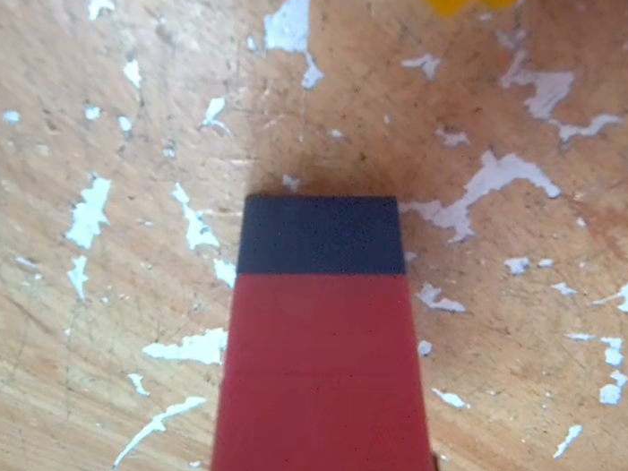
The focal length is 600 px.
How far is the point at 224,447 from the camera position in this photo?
0.284 feet

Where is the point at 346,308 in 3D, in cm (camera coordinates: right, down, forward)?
(0.5, 1.1, 10.3)

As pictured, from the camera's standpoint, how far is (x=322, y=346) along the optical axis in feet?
0.321

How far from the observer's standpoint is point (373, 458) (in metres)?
0.086

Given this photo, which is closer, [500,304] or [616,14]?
[616,14]

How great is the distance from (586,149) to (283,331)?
6.7 centimetres

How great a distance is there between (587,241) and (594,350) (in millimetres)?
41

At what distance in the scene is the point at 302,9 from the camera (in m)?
0.096

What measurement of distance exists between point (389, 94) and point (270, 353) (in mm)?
47

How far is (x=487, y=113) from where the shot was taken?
109 millimetres

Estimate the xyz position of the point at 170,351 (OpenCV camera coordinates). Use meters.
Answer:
(-0.037, 0.027, 0.161)

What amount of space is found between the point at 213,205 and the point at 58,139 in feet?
0.105

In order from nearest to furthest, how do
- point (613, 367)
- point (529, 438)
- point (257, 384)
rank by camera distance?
1. point (257, 384)
2. point (613, 367)
3. point (529, 438)

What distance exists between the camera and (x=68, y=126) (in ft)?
0.369

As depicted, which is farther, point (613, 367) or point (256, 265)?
point (613, 367)

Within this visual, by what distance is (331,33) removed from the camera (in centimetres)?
9.9

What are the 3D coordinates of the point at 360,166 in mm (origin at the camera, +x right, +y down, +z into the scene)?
(9, -13, 118)

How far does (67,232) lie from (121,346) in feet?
0.128

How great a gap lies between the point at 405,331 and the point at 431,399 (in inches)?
3.26

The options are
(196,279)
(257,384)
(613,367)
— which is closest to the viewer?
(257,384)

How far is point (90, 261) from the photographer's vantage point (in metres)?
0.138

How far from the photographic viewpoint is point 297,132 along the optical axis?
0.370ft

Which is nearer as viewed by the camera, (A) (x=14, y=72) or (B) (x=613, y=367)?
(A) (x=14, y=72)
